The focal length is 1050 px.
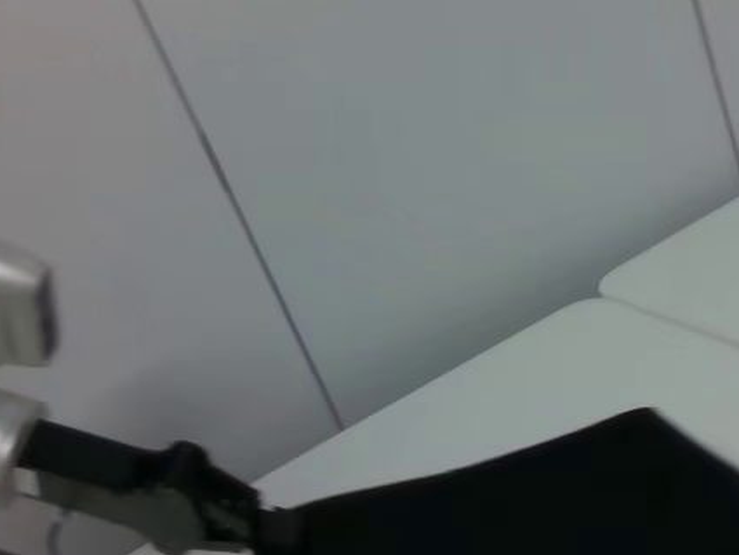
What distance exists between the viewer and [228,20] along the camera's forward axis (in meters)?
0.711

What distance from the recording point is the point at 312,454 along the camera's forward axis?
74.1 cm

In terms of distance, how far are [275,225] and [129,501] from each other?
0.887ft

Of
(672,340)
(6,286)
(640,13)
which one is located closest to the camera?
(6,286)

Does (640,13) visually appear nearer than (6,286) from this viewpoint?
No

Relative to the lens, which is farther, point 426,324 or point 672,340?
point 426,324

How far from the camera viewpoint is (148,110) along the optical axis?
71.3cm

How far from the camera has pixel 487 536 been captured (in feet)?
1.849

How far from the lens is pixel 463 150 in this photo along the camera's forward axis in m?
0.782

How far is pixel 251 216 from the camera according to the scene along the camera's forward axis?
75.2 cm

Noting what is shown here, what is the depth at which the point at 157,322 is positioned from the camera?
0.754m

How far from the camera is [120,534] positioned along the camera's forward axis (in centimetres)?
76.4

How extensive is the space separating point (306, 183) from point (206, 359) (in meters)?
0.147

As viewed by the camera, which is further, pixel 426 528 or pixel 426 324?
pixel 426 324

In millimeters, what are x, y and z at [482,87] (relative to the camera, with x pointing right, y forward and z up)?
(83, 773, 140)

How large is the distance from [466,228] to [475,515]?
0.274m

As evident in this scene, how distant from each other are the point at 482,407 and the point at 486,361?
6.9cm

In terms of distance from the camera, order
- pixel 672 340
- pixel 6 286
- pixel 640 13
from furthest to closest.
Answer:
pixel 640 13 > pixel 672 340 > pixel 6 286

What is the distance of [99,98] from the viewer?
702 millimetres

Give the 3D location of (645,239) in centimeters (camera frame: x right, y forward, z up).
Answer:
(22.5, 84.7, 3.1)

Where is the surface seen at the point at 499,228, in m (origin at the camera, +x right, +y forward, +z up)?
(0.101, 0.808, 0.038)

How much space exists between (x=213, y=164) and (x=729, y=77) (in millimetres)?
414

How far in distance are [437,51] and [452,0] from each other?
0.037 metres
